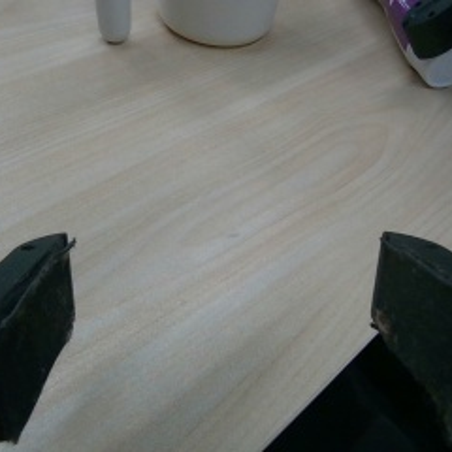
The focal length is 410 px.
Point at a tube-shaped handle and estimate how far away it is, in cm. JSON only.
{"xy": [115, 36], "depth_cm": 22.0}
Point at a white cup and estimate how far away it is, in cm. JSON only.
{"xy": [215, 23], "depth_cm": 21.9}
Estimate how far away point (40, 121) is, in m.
0.182
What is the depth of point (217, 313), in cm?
13.5
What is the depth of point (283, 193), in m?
0.171
